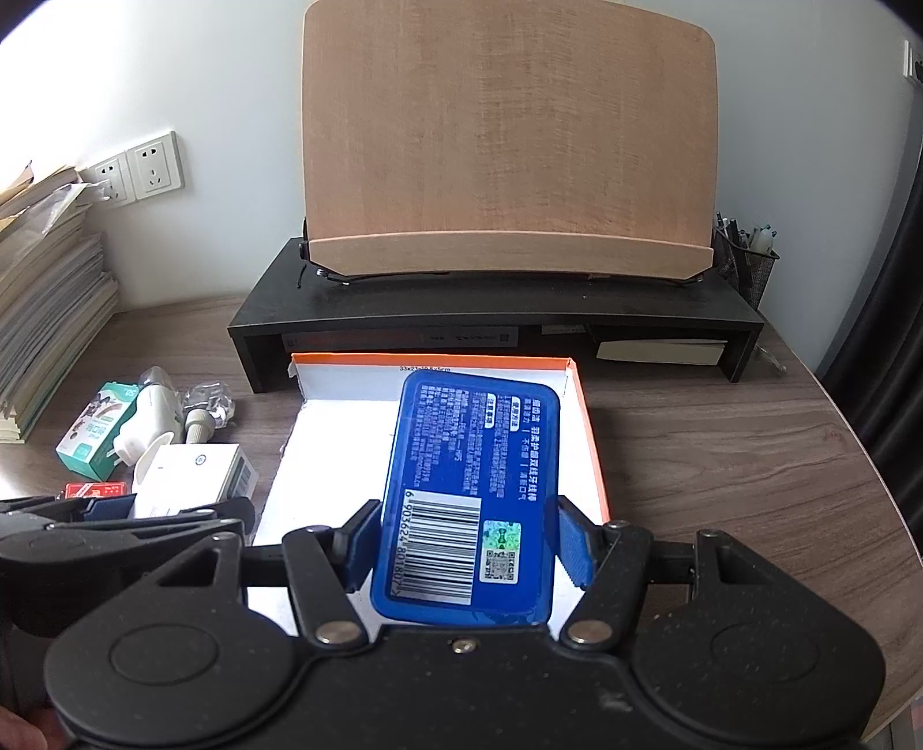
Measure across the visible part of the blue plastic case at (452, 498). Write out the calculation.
Actual span ≈ 5.1 cm
Endpoints: (386, 491), (555, 511)
Apparent span = √((555 - 386)² + (511 - 491)²) = 170 px
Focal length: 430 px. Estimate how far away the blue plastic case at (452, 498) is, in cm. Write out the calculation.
Distance from the camera = focal length · actual span / apparent span = 430 · 5.1 / 170 = 12.9 cm
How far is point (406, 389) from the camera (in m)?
0.140
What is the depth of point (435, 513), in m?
0.123
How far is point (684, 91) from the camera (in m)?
0.286
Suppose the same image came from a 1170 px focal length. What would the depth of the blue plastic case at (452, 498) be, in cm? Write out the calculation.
Distance from the camera = focal length · actual span / apparent span = 1170 · 5.1 / 170 = 35.1 cm
